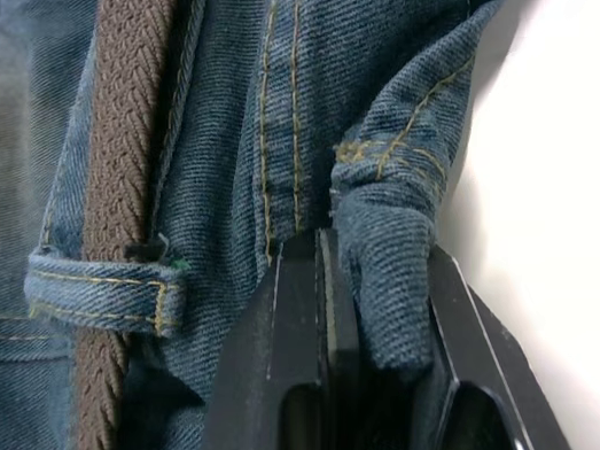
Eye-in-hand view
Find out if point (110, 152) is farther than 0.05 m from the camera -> Yes.
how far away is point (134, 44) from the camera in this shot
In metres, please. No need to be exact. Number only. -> 0.09
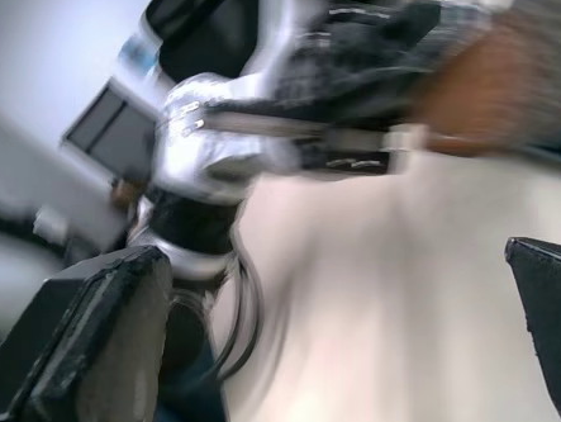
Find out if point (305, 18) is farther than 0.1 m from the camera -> Yes.
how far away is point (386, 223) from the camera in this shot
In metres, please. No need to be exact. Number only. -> 0.36
